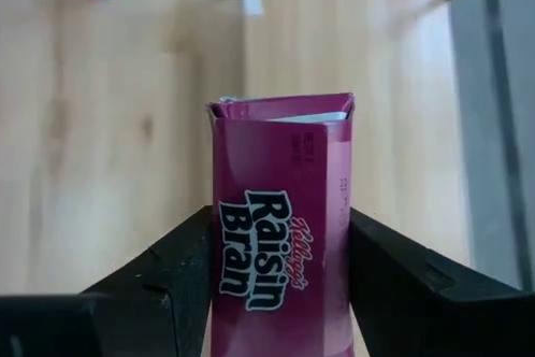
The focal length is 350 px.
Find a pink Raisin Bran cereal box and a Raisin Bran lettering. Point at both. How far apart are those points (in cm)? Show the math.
Pink Raisin Bran cereal box: pixel (280, 136), depth: about 8.1 cm
Raisin Bran lettering: pixel (257, 222), depth: about 8.2 cm
Offset in the image plane: about 2.1 cm
Depth offset = 8.2 - 8.1 = 0.1 cm
Straight-line distance = sqrt(offset in the image plane^2 + depth offset^2) = sqrt(2.1^2 + 0.1^2) = 2.1 cm
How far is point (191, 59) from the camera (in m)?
0.306
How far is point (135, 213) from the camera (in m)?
0.280
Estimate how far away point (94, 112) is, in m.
0.281
